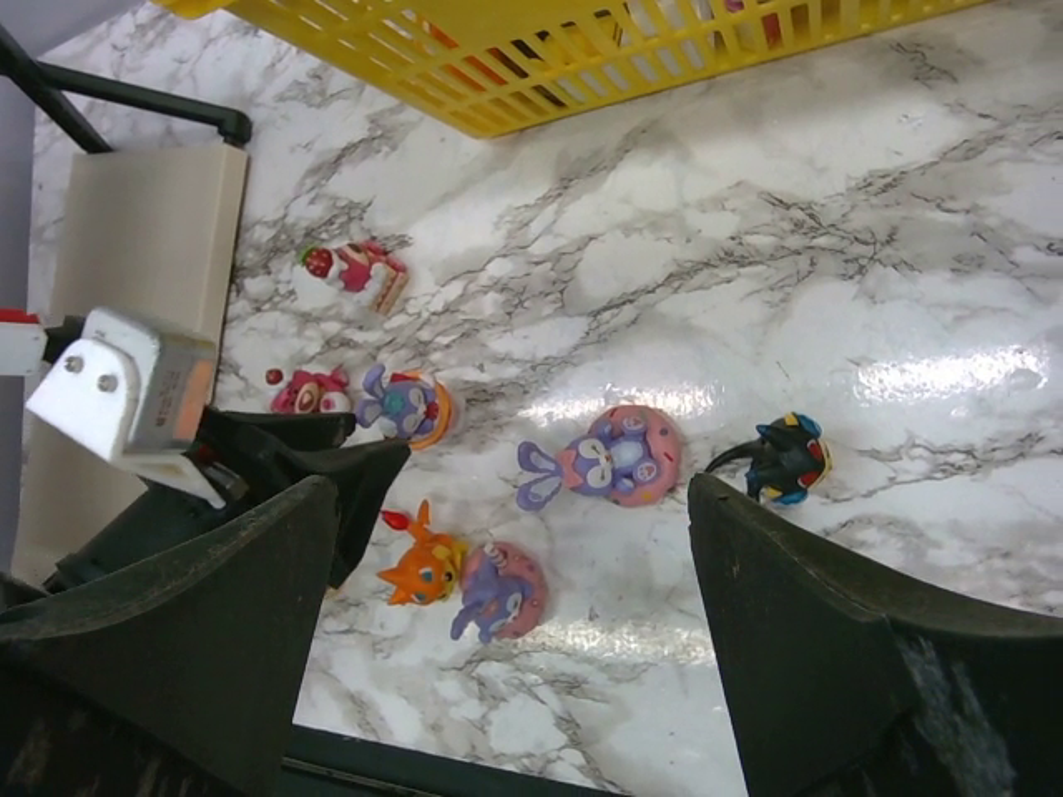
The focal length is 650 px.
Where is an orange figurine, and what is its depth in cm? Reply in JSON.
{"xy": [426, 573], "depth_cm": 41.0}
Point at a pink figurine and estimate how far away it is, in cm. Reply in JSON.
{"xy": [359, 269], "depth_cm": 46.7}
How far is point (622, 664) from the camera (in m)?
0.406
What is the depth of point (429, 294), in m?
0.490
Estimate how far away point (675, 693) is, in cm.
39.0
